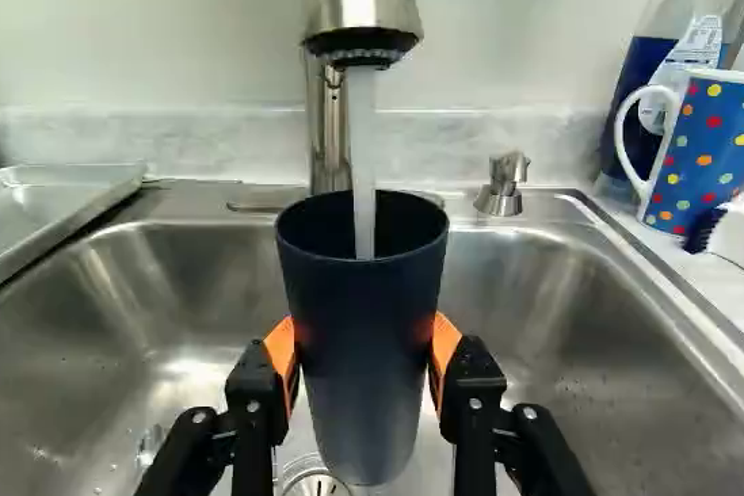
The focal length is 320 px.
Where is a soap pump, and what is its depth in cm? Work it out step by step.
Location: (504, 184)
Edges: (497, 214), (506, 154)
Size in pixels = sqrt((506 - 497)^2 + (214 - 154)^2) = 61 px
Actual size ≈ 6.4 cm
Distance = focal length * actual size / size in pixels = 320 * 6.4 / 61 = 33.6 cm
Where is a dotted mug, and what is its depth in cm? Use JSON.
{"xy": [713, 145], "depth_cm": 27.2}
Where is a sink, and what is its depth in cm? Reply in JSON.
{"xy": [91, 335], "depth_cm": 34.7}
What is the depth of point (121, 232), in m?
0.362
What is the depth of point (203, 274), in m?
0.393
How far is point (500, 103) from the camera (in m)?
0.405
